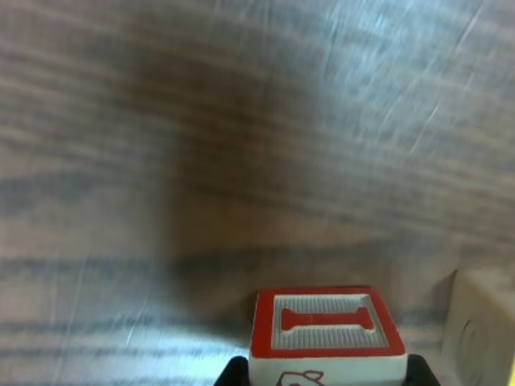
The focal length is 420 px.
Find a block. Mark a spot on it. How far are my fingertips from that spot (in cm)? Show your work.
Where the fingertips would meet: at (315, 381), depth ~ 9.5 cm
Block: at (327, 354), depth ~ 7.8 cm
Ahead = object depth - fingertip depth = 7.8 - 9.5 = -1.7 cm
Right of the fingertips ~ 0.2 cm
Down from the fingertips ~ -1.1 cm
Straight-line distance = sqrt(ahead**2 + right**2 + down**2) = sqrt((-1.7)**2 + 0.2**2 + (-1.1)**2) = 2.0 cm
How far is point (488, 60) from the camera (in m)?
0.09
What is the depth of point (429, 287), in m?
0.11
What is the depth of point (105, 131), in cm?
8.8
